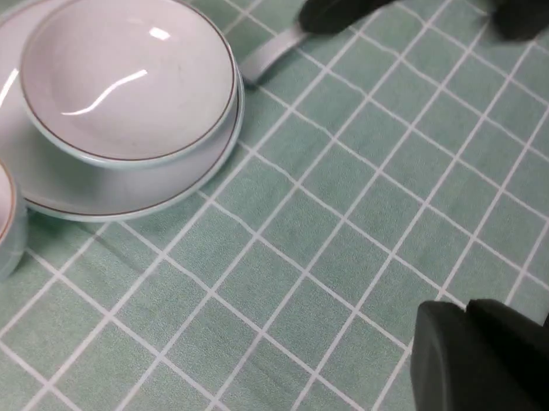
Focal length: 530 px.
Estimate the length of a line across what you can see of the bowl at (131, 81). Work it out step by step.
Physical size ≈ 13.0 cm
Edges: (20, 84), (236, 72)
Apparent size = √((236 − 20)² + (84 − 72)²) = 216 px
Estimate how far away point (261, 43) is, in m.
0.407
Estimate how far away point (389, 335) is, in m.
0.333
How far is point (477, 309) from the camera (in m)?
0.109
